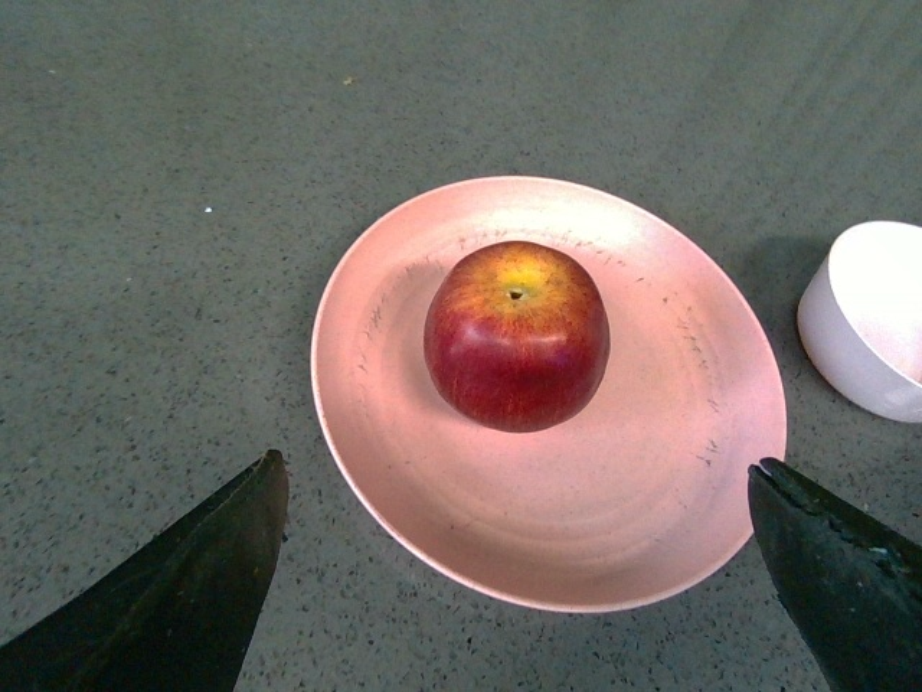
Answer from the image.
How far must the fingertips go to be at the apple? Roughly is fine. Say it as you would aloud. eleven centimetres
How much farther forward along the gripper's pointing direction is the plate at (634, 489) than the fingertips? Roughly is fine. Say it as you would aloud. twelve centimetres
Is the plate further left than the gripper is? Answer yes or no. no
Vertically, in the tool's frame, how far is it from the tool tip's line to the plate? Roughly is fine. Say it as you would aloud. down eleven centimetres
